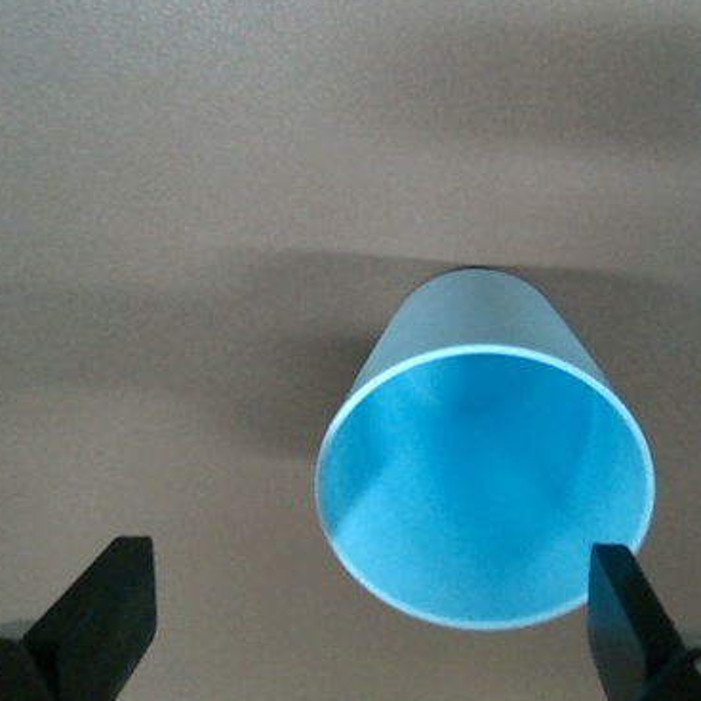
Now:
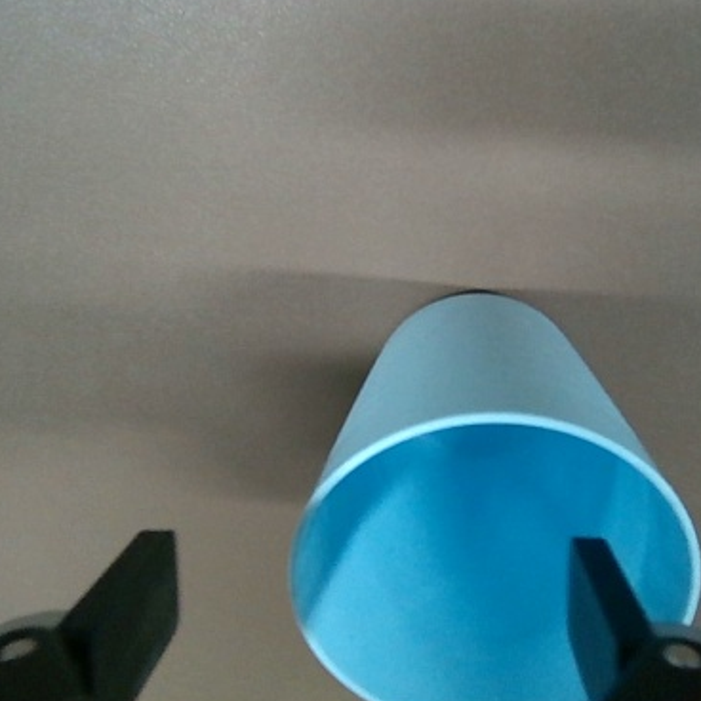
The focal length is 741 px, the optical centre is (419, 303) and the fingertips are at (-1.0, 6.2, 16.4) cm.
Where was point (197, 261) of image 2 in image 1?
[232, 243]
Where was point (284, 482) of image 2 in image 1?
[306, 442]
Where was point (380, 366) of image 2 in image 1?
[389, 327]
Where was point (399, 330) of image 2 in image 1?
[406, 301]
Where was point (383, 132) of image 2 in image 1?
[394, 129]
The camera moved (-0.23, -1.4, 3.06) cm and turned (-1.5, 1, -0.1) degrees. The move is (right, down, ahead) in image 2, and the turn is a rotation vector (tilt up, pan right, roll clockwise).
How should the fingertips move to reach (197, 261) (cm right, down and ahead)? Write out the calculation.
Match in image 1: (232, 243)
Lens distortion: small
With the camera's turn undone = (232, 243) rotated by (1.5, -1, 0.1) degrees = (218, 223)
Shift in y = 223 - 261 = -38 px
Pixels from centre = 223 - 303 = -80 px
Depth = (focal length * move down - pixels from centre * move ahead) / shift = (741 * (-1.4) - (-80) * 3.06) / (-38) = (-1037.4 - (-244.8)) / (-38) = -792.6 / (-38) = 20.9 cm
Right of the camera = (x - centre x) * depth / focal length = (197 - 419) * 20.9 / 741 = -6.3 cm
Down from the camera = (y - centre y) * depth / focal length = (261 - 303) * 20.9 / 741 = -1.2 cm
Offset = (right, down, depth) - fingertips = (-6.3, -1.2, 20.9) - (-1.0, 6.2, 16.4) = (-5.3, -7.4, 4.5) cm
Between the fingers? no
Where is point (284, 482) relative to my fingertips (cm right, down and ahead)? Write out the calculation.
Match in image 1: (306, 442)
Lens distortion: small
With the camera's turn undone = (306, 442) rotated by (1.5, -1, 0.1) degrees = (293, 422)
Shift in y = 422 - 482 = -60 px
Pixels from centre = 422 - 303 = 119 px
Depth = (focal length * move down - pixels from centre * move ahead) / shift = (741 * (-1.4) - 119 * 3.06) / (-60) = (-1037.4 - 364.14) / (-60) = -1401.54 / (-60) = 23.4 cm
Right of the camera = (x - centre x) * depth / focal length = (284 - 419) * 23.4 / 741 = -4.3 cm
Down from the camera = (y - centre y) * depth / focal length = (482 - 303) * 23.4 / 741 = 5.7 cm
Offset = (right, down, depth) - fingertips = (-4.3, 5.7, 23.4) - (-1.0, 6.2, 16.4) = (-3.3, -0.5, 7.0) cm
Between the fingers? no
